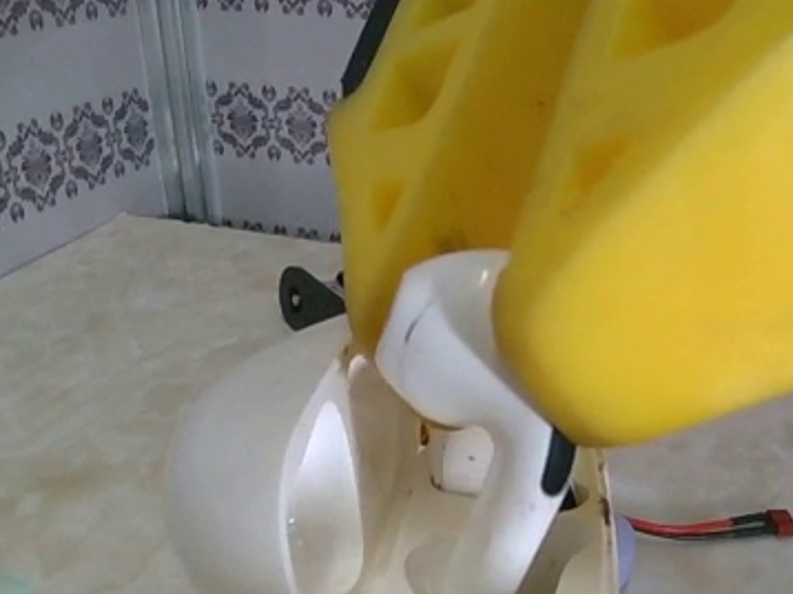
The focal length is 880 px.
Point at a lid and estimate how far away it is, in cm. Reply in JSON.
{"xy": [291, 451], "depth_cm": 6.5}
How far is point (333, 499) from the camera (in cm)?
7.0
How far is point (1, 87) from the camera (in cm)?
63.5
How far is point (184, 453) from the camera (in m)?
0.07
